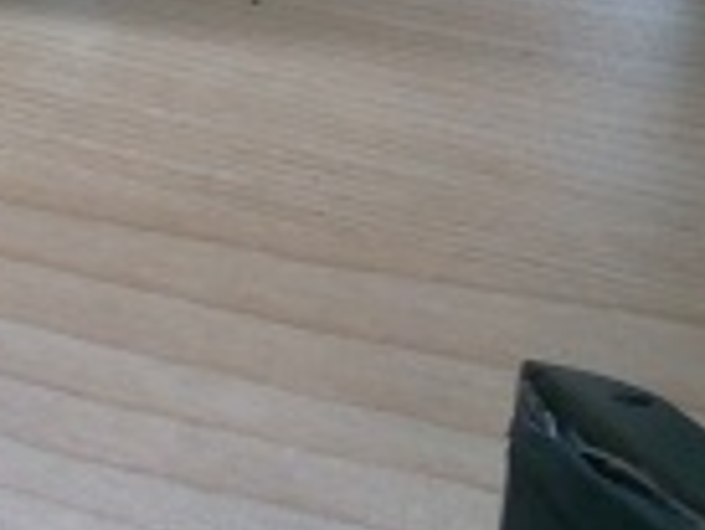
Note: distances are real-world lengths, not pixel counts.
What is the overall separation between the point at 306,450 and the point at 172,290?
0.109 feet

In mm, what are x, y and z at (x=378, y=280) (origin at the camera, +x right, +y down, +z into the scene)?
(3, 2, 162)

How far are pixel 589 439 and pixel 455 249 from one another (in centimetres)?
8.0

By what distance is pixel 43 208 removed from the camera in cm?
17.1

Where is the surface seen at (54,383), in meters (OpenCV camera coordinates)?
(-0.041, 0.016, 0.150)

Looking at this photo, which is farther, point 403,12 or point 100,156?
point 403,12

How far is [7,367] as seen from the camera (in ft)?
0.497

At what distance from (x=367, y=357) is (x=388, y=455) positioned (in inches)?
0.60

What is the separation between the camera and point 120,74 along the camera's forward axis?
19.1cm

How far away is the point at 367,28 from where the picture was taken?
7.74 inches

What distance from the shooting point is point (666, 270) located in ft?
0.532

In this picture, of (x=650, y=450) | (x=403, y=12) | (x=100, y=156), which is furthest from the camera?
(x=403, y=12)

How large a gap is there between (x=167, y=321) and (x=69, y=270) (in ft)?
0.061

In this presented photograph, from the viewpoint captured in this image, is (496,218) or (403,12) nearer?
(496,218)

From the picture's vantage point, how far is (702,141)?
17.8 centimetres

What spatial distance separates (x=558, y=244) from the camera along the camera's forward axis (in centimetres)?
16.6

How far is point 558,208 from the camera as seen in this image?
0.170 meters

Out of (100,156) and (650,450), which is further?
(100,156)

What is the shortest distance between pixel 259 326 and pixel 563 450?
0.246 feet

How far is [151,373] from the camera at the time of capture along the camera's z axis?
0.496 ft

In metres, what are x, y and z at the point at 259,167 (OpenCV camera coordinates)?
(-0.015, -0.015, 0.177)

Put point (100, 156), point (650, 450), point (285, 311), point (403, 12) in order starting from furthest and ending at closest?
point (403, 12) → point (100, 156) → point (285, 311) → point (650, 450)

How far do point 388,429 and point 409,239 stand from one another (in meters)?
0.032
